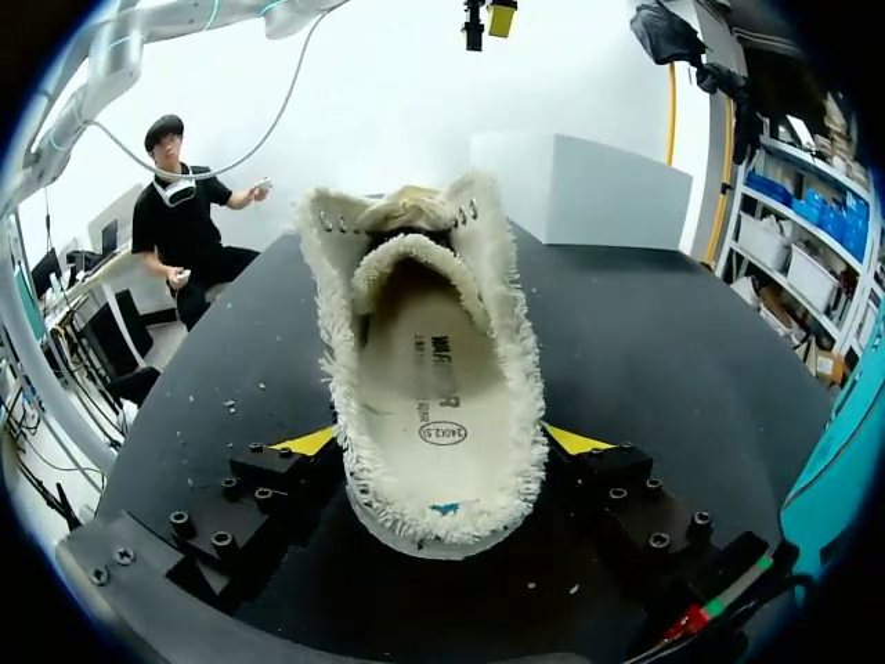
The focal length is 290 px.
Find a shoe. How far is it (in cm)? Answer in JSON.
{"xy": [429, 363], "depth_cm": 13.9}
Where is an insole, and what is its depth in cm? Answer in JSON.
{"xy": [434, 400], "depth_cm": 11.9}
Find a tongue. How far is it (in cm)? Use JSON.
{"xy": [407, 248], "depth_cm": 11.7}
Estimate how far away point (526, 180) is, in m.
0.352
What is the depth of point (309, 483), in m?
0.070
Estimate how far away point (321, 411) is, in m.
0.139
